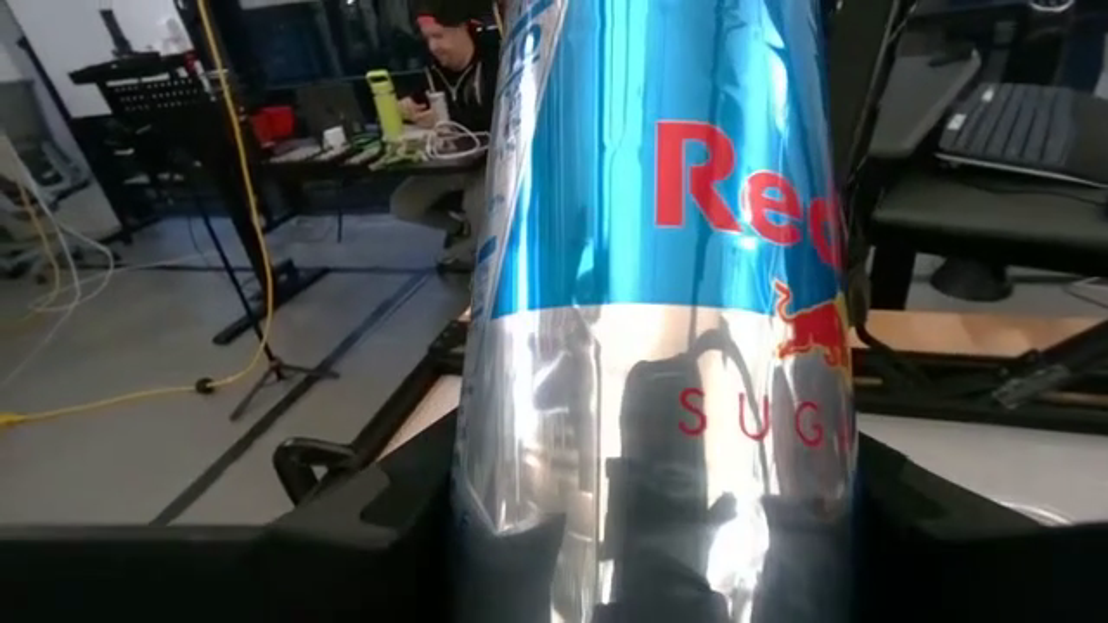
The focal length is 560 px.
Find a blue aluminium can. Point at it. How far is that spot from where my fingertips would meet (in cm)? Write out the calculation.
Where the fingertips would meet: at (611, 415), depth ≈ 11.0 cm
Blue aluminium can: at (655, 466), depth ≈ 5.5 cm
Ahead = object depth − fingertip depth = 5.5 − 11.0 = -5.5 cm
Right of the fingertips ≈ -0.1 cm
Down from the fingertips ≈ -0.4 cm
Straight-line distance = √(ahead² + right² + down²) = √((-5.5)² + (-0.1)² + (-0.4)²) = 5.5 cm
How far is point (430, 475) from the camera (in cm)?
7.1
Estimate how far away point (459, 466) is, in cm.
6.8
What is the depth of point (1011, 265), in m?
0.61
